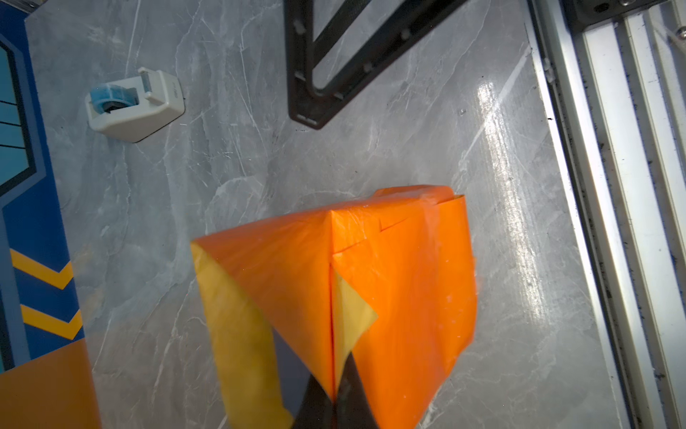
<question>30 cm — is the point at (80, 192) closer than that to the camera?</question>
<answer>No.</answer>
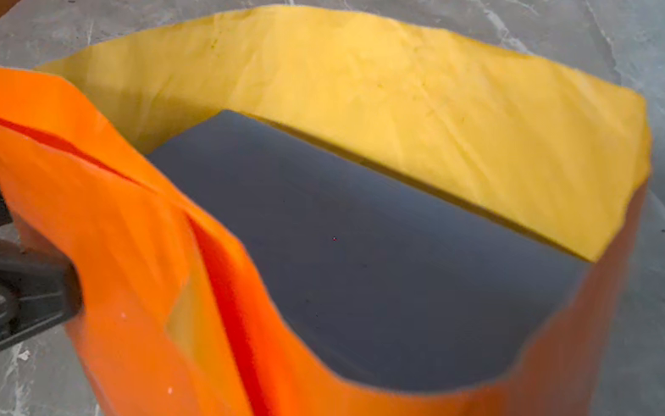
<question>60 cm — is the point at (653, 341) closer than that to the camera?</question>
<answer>Yes.</answer>
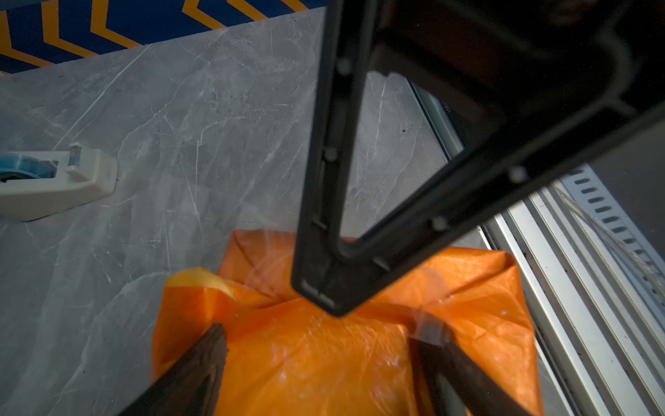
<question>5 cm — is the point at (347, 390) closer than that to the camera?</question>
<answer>No.</answer>
